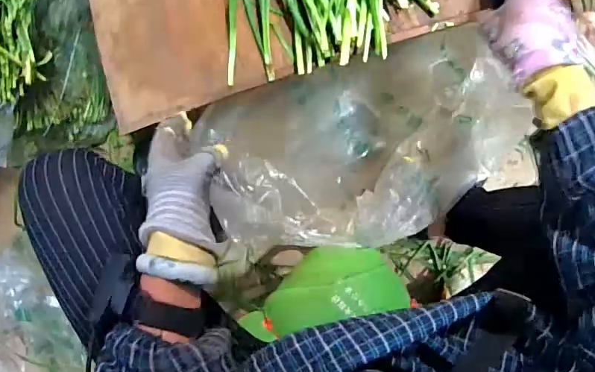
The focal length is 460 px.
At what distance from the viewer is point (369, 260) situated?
23.91 inches

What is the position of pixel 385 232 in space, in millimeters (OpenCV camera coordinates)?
(100, 54, 514)

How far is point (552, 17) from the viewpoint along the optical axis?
337 mm

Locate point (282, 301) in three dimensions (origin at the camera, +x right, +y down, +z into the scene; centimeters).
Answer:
(-2.1, 15.4, 60.1)

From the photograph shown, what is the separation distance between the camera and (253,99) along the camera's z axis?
0.623 m

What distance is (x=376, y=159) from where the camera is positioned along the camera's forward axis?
673 millimetres

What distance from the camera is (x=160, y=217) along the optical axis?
0.368m

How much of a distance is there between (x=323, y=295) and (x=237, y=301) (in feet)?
1.038

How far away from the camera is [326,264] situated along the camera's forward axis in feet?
1.968

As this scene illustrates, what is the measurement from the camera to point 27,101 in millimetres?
575

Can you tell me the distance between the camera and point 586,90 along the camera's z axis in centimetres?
32.5

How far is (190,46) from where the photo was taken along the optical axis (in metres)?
0.454

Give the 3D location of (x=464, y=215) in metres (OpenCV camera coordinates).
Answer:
(0.239, 0.045, 0.629)
